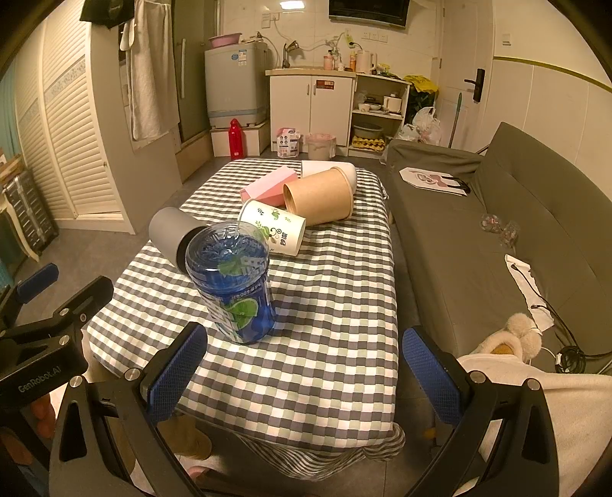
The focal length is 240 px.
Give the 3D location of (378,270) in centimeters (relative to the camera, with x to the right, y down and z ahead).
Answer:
(10.0, 1.8, 31.0)

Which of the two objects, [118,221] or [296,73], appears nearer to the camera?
[118,221]

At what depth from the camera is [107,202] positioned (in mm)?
1038

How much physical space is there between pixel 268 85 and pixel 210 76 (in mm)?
563

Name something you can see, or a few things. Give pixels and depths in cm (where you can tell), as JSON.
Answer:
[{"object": "plush slipper", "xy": [513, 340]}, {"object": "cable", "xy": [536, 291]}, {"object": "paper bag", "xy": [436, 178], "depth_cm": 102.2}, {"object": "grey sofa", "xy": [449, 248], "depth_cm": 66.9}]

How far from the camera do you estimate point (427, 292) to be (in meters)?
0.613

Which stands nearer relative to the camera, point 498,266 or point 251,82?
point 498,266

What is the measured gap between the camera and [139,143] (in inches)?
39.87

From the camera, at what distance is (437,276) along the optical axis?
59.4 cm

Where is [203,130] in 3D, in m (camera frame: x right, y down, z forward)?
(-0.933, -1.154, 1.782)

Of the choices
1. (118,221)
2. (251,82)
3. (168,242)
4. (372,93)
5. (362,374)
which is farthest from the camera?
(372,93)

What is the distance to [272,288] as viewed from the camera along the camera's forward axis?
0.937 ft

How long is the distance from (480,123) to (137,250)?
7.258 feet

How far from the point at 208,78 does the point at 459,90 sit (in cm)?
205.8

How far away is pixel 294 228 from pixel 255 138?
192.5 cm

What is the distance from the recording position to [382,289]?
0.936 feet

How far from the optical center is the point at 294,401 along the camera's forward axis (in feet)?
0.614

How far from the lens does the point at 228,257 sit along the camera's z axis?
6.98 inches
